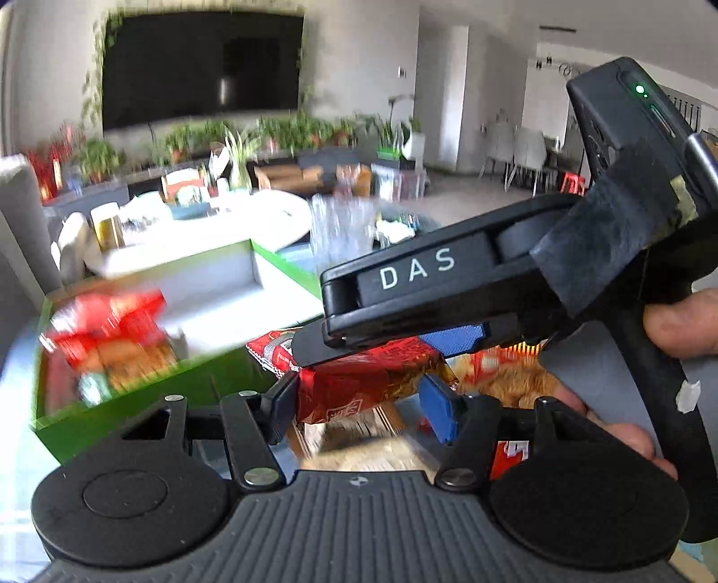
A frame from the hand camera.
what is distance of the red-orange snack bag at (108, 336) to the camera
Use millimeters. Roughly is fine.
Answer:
218
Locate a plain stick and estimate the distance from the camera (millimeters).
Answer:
not in frame
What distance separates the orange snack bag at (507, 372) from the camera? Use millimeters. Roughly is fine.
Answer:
216
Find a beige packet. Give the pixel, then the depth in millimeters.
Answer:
(373, 444), 209 millimeters
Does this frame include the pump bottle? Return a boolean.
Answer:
false
